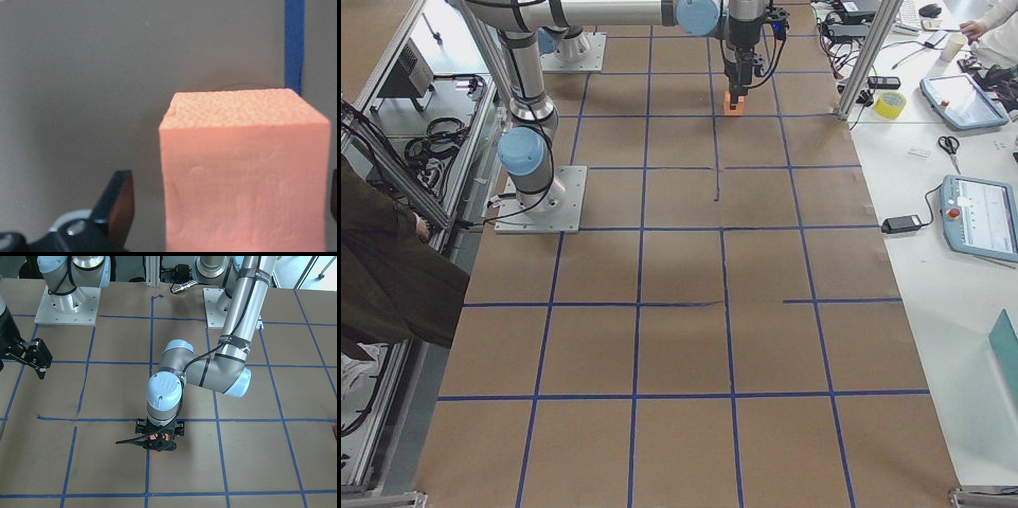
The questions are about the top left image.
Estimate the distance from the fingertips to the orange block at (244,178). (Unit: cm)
4.3 cm
